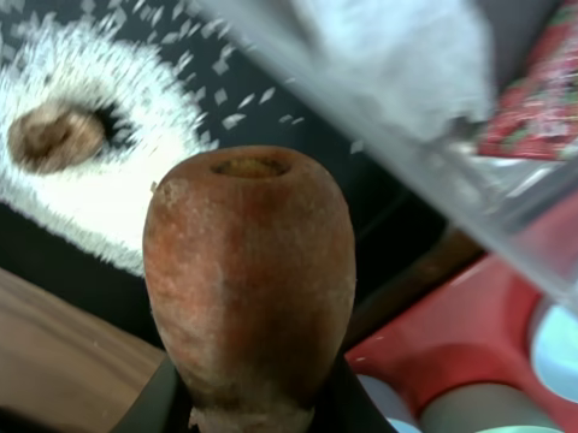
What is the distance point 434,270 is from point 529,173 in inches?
3.32

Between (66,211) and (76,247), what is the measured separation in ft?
0.091

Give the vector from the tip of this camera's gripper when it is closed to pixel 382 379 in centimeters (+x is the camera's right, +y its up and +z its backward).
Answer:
(8.7, -10.3, -24.0)

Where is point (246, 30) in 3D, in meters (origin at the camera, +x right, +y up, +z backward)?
(-0.021, 0.090, -0.188)

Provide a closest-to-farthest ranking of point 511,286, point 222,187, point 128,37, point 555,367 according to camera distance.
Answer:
point 222,187
point 128,37
point 511,286
point 555,367

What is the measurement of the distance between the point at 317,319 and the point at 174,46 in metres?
0.171

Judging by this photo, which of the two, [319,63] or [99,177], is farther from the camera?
[99,177]

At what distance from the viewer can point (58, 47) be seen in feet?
0.599

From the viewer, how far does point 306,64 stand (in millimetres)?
198

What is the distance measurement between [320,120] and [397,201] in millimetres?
71

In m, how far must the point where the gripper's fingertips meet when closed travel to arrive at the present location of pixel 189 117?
0.149

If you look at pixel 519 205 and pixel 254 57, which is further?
pixel 519 205

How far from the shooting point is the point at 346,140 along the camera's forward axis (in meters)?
0.221

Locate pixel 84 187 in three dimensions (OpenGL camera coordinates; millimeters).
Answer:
(-120, 17, -221)

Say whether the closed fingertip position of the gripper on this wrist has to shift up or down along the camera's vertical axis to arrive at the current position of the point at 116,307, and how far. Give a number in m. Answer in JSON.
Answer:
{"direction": "down", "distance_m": 0.026}

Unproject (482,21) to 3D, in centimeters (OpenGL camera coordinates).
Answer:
(8.9, 9.1, -18.8)

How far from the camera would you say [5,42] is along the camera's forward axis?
0.589ft

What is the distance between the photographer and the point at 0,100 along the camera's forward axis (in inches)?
7.60

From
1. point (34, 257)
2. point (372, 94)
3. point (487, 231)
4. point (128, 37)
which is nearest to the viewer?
point (128, 37)

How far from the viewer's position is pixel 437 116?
0.692ft

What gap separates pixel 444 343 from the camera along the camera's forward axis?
0.315 meters

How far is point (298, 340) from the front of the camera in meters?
0.063

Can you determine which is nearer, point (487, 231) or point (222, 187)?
point (222, 187)

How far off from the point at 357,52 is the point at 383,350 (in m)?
0.227

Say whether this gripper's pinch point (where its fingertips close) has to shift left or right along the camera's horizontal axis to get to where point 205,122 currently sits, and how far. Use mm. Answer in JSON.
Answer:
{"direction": "left", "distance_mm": 37}

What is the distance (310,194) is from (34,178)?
21.5 cm

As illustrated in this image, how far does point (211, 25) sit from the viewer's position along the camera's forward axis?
18.5 cm
